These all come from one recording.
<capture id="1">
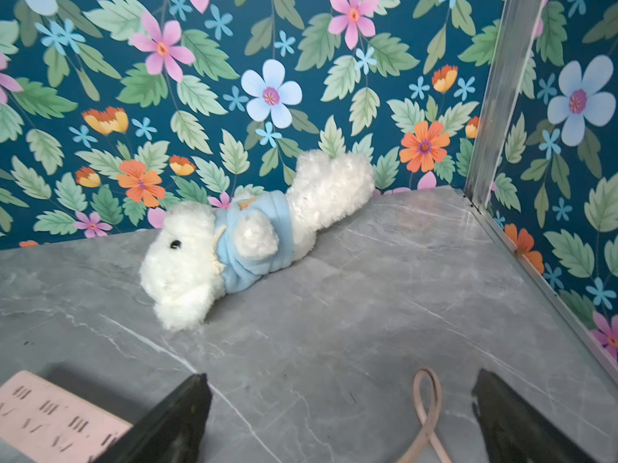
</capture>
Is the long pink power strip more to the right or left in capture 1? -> left
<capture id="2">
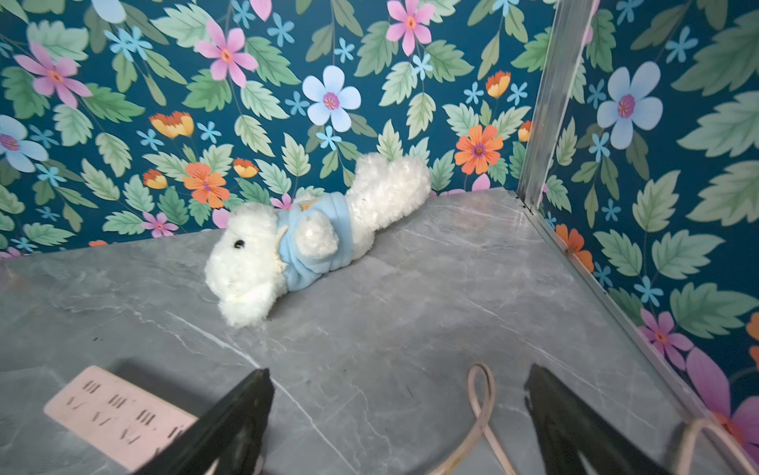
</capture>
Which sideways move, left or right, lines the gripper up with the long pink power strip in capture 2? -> left
